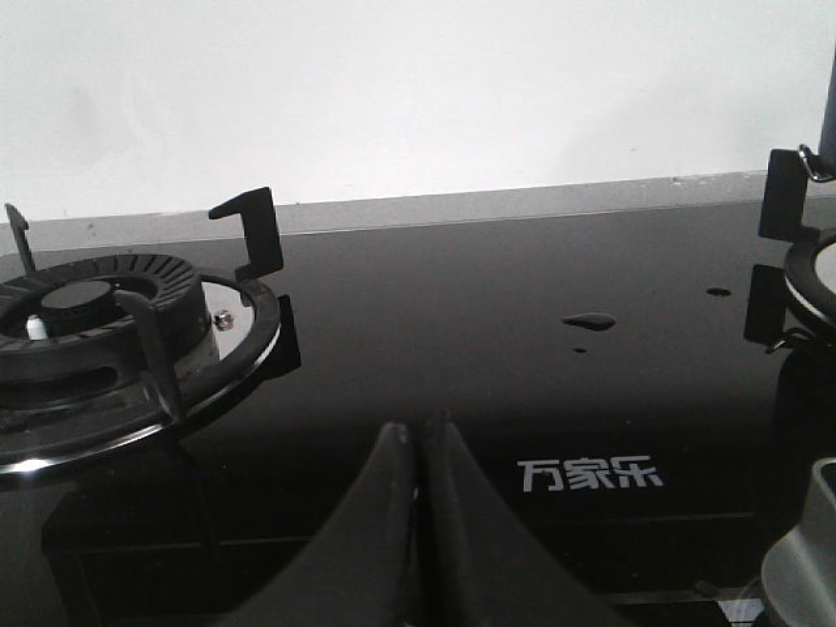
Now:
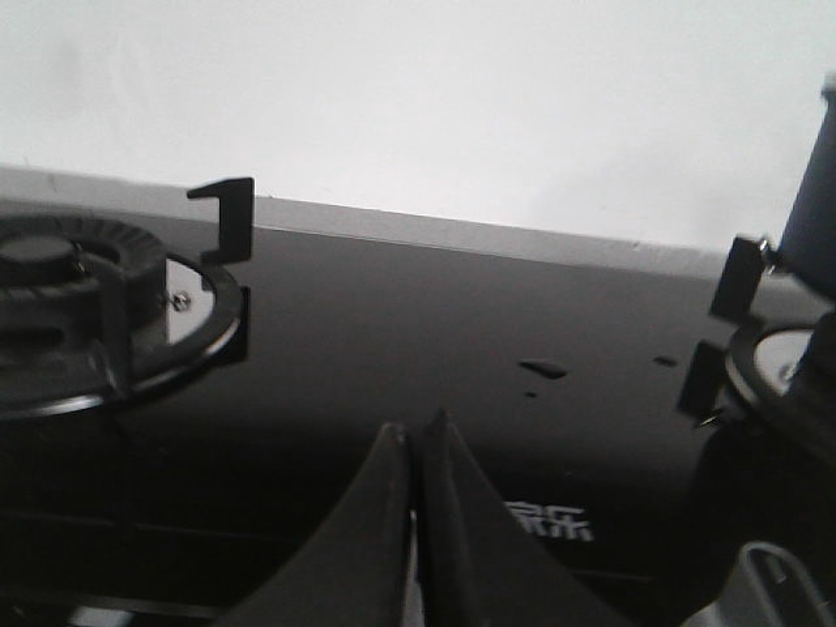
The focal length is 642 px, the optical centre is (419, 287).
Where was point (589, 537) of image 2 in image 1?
[660, 482]
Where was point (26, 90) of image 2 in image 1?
[51, 147]
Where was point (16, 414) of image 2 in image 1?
[84, 454]
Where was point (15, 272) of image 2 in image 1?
[61, 320]
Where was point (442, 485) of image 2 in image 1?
on the gripper
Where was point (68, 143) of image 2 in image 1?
[99, 189]
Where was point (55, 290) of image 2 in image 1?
[99, 331]
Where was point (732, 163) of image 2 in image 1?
[761, 75]
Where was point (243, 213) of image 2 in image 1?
[267, 223]
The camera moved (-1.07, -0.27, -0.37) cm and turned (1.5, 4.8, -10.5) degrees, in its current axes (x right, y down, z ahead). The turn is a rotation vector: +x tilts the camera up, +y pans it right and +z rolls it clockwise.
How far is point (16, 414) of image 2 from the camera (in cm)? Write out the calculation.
In image 1: (84, 454)
Lens distortion: small
With the camera's turn undone = (84, 454) rotated by (-1.5, -4.8, 10.5) degrees = (-18, 408)
Shift in x = -18 - 16 = -34 px
Pixels from centre = -18 - 419 = -437 px
Depth = (focal length * move right - pixels from centre * move ahead) / shift = (642 * (-1.07) - (-437) * (-0.37)) / (-34) = (-686.94 - 161.69) / (-34) = -848.63 / (-34) = 25.0 cm
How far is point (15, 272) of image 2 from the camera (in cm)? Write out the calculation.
In image 1: (61, 320)
Lens distortion: small
With the camera's turn undone = (61, 320) rotated by (-1.5, -4.8, 10.5) degrees = (-15, 265)
Shift in x = -15 - 15 = -30 px
Pixels from centre = -15 - 419 = -434 px
Depth = (focal length * move right - pixels from centre * move ahead) / shift = (642 * (-1.07) - (-434) * (-0.37)) / (-30) = (-686.94 - 160.58) / (-30) = -847.52 / (-30) = 28.3 cm
